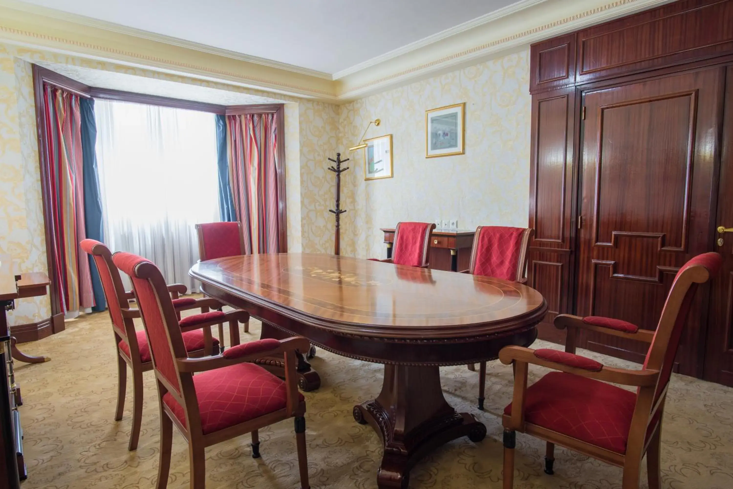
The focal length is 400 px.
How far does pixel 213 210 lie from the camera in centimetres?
539

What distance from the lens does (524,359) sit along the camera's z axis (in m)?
1.31

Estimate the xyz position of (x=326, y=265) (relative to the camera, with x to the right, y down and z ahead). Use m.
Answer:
(-0.27, 0.14, 2.73)

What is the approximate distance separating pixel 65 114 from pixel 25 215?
4.27ft

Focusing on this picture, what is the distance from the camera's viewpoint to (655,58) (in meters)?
2.71

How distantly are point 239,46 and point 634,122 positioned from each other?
3638 millimetres

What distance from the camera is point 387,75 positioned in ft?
15.0

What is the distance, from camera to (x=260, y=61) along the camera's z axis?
4465mm

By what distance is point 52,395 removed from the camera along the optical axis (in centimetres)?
249

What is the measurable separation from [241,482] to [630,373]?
5.00 ft

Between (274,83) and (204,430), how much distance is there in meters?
4.25

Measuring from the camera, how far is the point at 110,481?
167 centimetres

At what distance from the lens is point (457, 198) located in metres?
4.21

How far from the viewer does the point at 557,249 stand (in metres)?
3.29

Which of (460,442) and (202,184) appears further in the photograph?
(202,184)

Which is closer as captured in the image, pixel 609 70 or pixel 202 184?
pixel 609 70

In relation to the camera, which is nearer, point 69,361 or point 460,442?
point 460,442

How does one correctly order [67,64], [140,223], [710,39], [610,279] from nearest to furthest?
[710,39], [610,279], [67,64], [140,223]

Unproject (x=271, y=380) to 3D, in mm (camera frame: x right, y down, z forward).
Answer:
(-375, 536, 1568)

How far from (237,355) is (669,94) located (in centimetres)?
313

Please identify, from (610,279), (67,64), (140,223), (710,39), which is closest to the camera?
(710,39)

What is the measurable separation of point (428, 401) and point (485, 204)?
100 inches

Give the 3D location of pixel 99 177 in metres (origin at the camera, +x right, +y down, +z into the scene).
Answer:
(-3.01, -0.76, 4.48)
